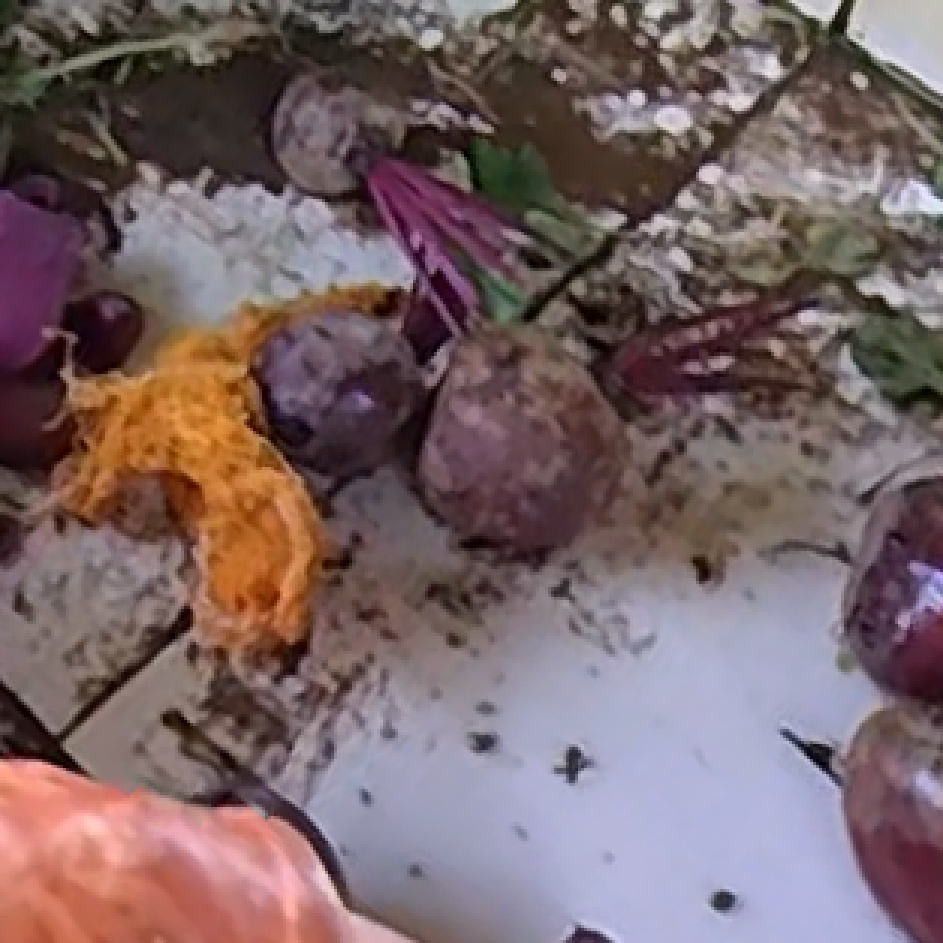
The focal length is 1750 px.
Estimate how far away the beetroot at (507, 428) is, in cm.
52.7
